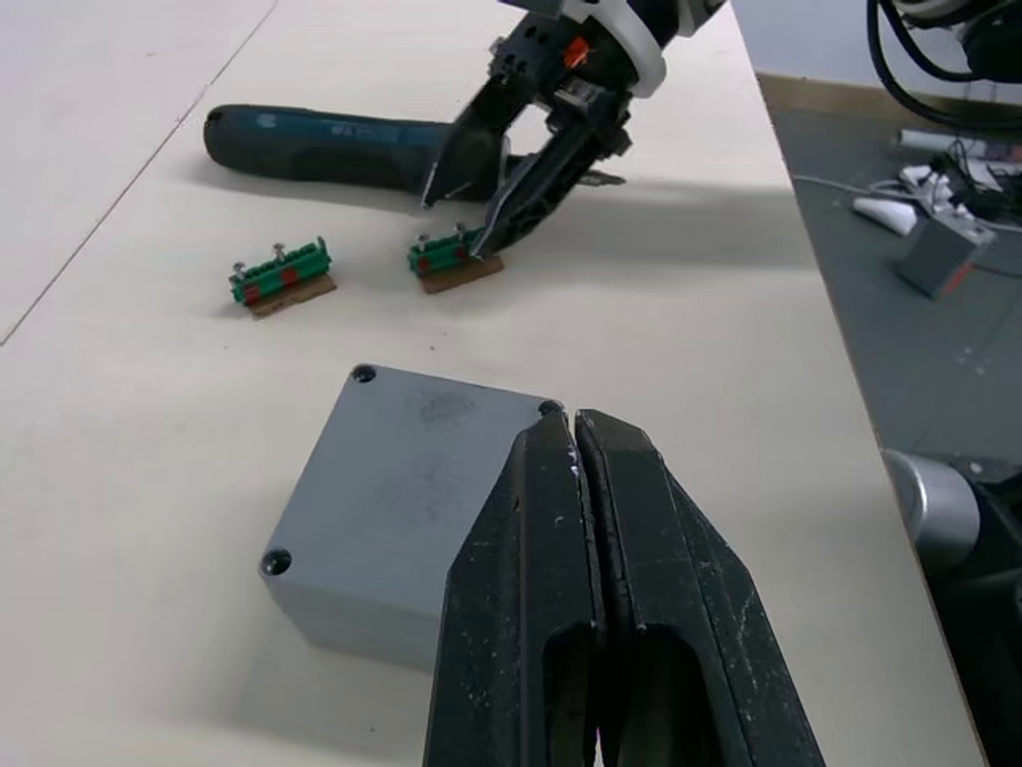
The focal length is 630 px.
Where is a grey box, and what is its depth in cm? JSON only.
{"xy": [412, 446], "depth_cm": 19.1}
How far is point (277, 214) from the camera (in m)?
0.346
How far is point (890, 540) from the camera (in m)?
0.246
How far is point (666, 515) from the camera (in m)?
0.068
